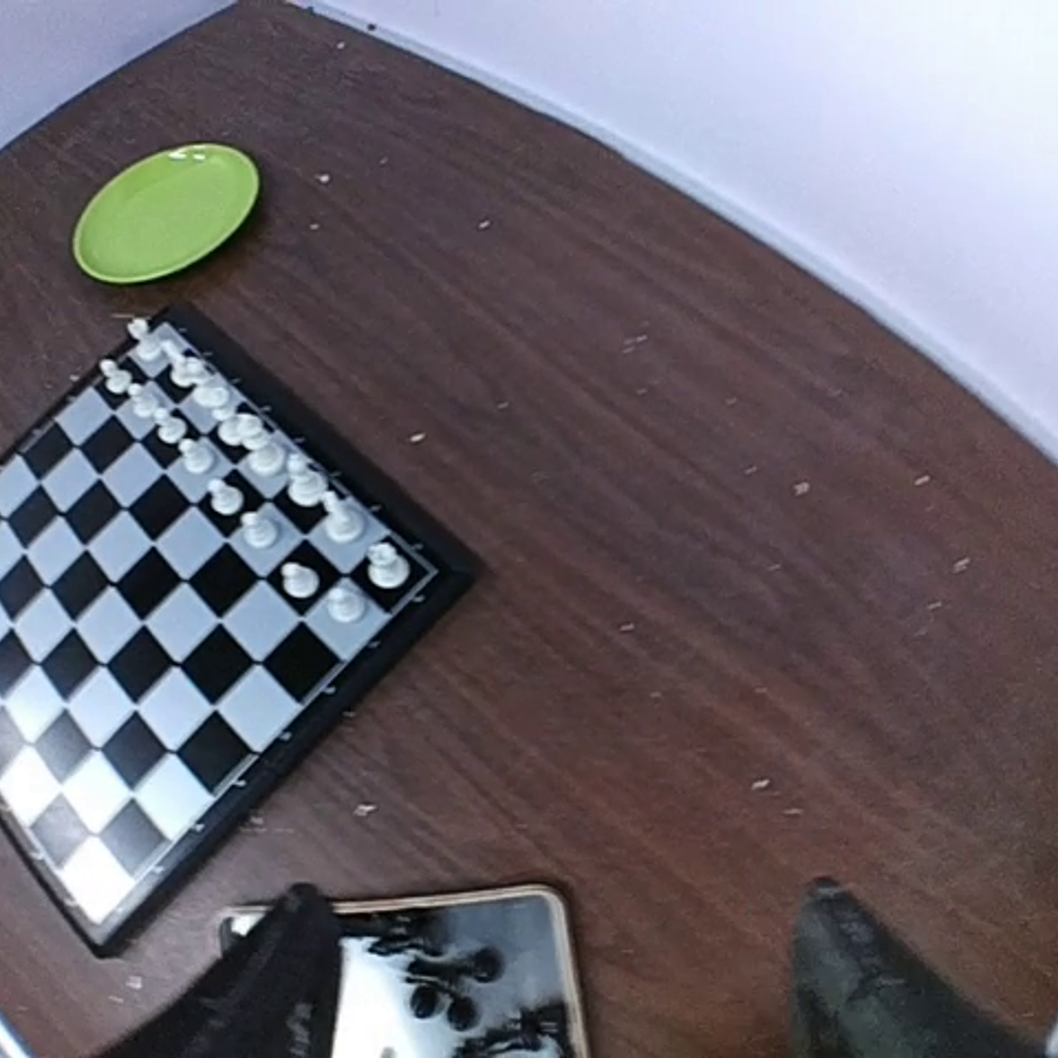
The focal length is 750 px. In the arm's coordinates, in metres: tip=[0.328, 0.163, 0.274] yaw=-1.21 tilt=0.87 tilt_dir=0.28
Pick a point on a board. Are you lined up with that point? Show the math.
Board: pixel (122, 666)
Going straight down, the gripper lands at: (516, 884)
Gap right in the image ≈ -0.206 m
Gap up in the image ≈ 0.096 m
Image right, in the arm's axes = (cos(yaw), sin(yaw)) = (cos(-1.21), sin(-1.21)) = (0.353, -0.936)
Image up, in the arm's axes = (-sin(yaw), cos(yaw)) = (0.936, 0.353)
Move = gap right × image right + gap up × image up = -0.206 × (0.353, -0.936) + 0.096 × (0.936, 0.353) = (0.017, 0.227) m
New position = tip + move = (0.328, 0.163) + (0.017, 0.227) = (0.345, 0.390) m
Distance to move = √(0.017² + 0.227²) = 0.228 m
Lined up (within 0.02 m)? 0.228 ≥ 0.02, so no
